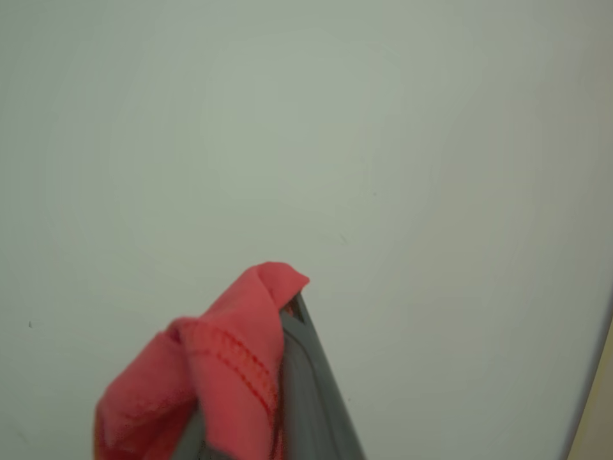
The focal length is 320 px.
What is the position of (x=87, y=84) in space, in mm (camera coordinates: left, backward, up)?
(297, -409, 200)

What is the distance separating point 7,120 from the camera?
1.281 feet

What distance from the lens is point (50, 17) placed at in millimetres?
396

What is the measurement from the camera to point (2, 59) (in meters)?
0.38

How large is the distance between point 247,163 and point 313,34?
0.22 meters

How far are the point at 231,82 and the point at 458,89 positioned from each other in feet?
1.24

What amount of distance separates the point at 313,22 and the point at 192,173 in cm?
28.7

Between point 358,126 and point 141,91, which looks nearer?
point 141,91

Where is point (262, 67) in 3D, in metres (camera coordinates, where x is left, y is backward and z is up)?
(0.065, -0.470, 0.238)

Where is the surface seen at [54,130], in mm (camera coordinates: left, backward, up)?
(345, -404, 138)

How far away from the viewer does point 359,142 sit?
19.49 inches

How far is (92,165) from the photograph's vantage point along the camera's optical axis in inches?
16.42

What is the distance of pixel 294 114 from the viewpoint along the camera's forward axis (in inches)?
19.06

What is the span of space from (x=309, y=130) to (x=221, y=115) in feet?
0.43

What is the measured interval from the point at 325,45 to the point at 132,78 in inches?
11.19

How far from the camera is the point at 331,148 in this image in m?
0.49

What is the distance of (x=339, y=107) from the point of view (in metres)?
0.49

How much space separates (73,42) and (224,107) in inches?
8.44

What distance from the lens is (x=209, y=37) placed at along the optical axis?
0.45 meters

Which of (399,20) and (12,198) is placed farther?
(399,20)

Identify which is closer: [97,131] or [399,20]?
[97,131]
